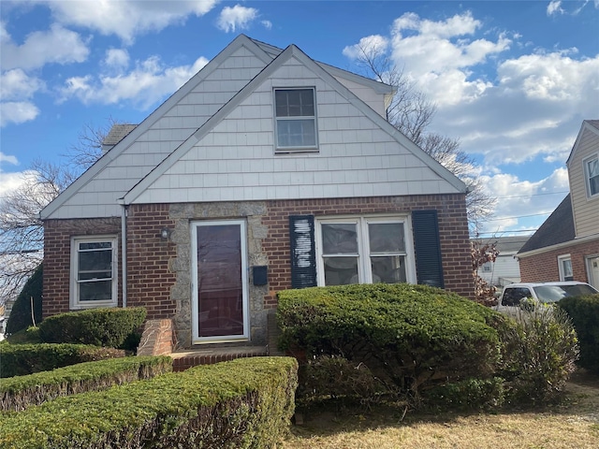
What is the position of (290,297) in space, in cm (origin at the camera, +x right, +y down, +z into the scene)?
(-11, 93, 629)

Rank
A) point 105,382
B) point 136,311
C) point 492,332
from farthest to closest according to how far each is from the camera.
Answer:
1. point 136,311
2. point 492,332
3. point 105,382

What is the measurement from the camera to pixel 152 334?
727 cm

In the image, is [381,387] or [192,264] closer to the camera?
[381,387]

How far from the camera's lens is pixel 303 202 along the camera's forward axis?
28.2 ft

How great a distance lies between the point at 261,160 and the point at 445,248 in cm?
354

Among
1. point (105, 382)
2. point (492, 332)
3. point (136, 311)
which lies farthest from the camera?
point (136, 311)

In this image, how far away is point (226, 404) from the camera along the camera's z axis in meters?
3.38

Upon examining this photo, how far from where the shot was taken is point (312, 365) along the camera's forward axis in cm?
569

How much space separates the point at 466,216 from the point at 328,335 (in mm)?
4212

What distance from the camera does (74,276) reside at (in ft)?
31.9

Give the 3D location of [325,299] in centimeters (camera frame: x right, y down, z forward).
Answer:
(32, 93, 609)

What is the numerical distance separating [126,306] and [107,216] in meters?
2.46

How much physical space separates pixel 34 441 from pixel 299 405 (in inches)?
160

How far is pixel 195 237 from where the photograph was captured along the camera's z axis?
8430 millimetres

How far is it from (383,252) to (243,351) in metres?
3.02

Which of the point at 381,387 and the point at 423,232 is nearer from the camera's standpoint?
the point at 381,387

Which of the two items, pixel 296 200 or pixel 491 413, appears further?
pixel 296 200

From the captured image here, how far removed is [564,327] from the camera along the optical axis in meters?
6.38

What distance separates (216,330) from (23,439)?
19.5ft

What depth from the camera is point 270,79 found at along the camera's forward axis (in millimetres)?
8930

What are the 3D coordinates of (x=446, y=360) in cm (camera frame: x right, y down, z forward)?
(169, 156, 566)

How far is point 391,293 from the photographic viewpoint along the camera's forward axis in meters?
6.46
